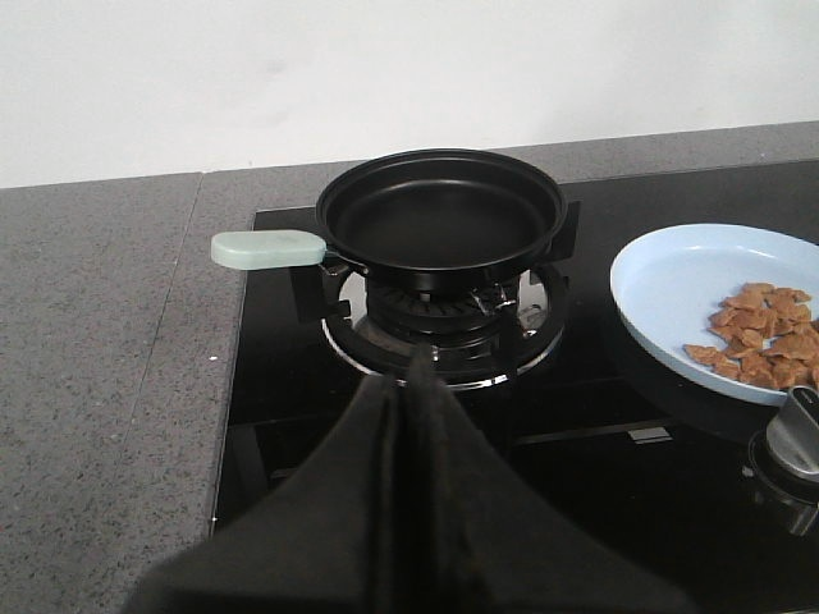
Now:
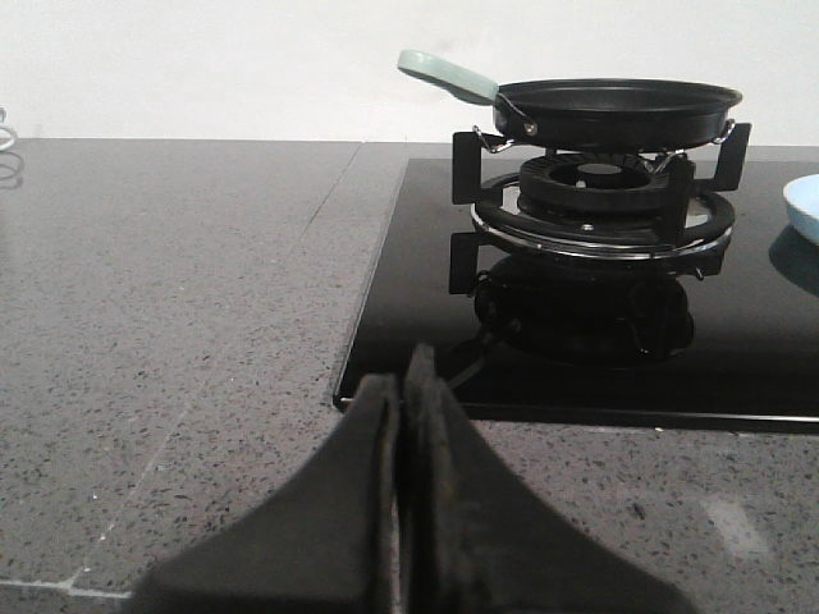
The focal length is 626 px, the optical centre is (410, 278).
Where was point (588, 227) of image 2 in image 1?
[433, 351]
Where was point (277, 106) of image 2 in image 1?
[96, 146]
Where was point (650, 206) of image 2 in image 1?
[490, 321]
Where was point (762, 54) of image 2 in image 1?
[598, 55]
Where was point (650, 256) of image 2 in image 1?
[491, 382]
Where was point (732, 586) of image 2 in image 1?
out of view
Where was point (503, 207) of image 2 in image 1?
[353, 317]
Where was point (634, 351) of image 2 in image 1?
hidden
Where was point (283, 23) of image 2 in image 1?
[83, 58]
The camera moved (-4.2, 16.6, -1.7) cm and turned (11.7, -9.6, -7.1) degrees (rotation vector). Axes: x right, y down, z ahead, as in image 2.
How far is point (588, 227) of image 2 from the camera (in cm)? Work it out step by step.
In image 1: (433, 351)
Lens distortion: small
Corrected for the turn = (433, 351) rotated by (-11.7, 9.6, 7.1) degrees = (525, 498)
Parallax in y = 498 − 227 = 271 px
Pixels from centre = 498 − 278 = 220 px
Depth = (focal length × move down − pixels from centre × move ahead) ÷ parallax = (626 × 16.6 − 220 × (-1.7)) ÷ 271 = (10391.6 − (-374)) ÷ 271 = 10765.6 ÷ 271 = 39.7 cm
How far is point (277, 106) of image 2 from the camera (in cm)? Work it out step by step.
In image 1: (96, 146)
Lens distortion: small
Corrected for the turn = (96, 146) rotated by (-11.7, 9.6, 7.1) degrees = (233, 252)
Parallax in y = 252 − 106 = 146 px
Pixels from centre = 252 − 278 = -26 px
Depth = (focal length × move down − pixels from centre × move ahead) ÷ parallax = (626 × 16.6 − (-26) × (-1.7)) ÷ 146 = (10391.6 − 44.2) ÷ 146 = 10347.4 ÷ 146 = 70.9 cm
